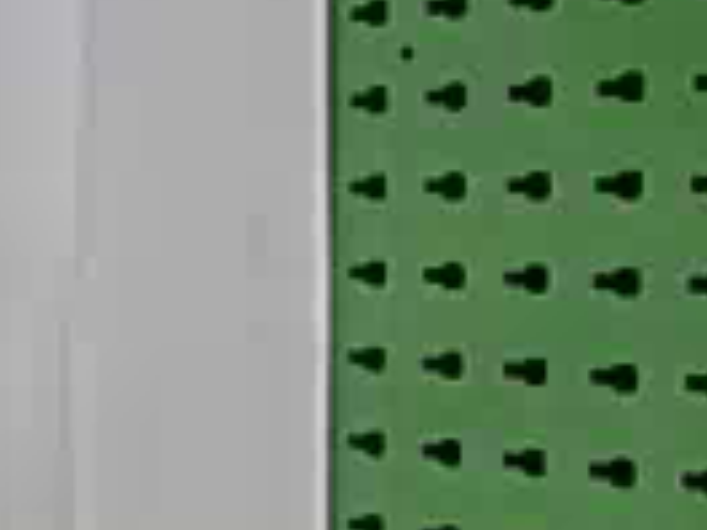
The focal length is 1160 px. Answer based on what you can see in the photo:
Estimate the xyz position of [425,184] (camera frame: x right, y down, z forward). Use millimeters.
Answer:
(40, -45, 653)

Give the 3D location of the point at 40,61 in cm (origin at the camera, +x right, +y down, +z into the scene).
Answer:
(-13.3, -8.6, 49.6)

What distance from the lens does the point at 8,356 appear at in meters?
0.48

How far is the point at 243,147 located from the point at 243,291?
0.08 meters

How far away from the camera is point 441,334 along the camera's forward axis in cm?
64.8

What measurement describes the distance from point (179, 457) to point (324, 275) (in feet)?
0.51

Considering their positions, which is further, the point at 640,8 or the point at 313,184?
the point at 313,184

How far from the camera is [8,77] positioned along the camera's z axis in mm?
481

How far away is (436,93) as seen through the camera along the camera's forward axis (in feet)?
2.13

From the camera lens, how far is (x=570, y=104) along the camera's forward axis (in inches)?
23.91

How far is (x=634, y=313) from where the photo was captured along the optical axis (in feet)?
1.94

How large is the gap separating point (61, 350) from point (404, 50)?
0.882ft

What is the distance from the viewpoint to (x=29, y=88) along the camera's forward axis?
491mm

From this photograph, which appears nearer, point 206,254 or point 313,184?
point 206,254

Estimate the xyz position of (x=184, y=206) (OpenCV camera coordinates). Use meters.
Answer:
(-0.084, -0.029, 0.576)

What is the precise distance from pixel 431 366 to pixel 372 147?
0.428 ft

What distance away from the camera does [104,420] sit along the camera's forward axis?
1.744ft

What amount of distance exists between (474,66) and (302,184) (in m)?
0.12

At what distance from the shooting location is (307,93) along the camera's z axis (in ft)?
2.19

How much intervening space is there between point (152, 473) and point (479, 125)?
25.4 cm
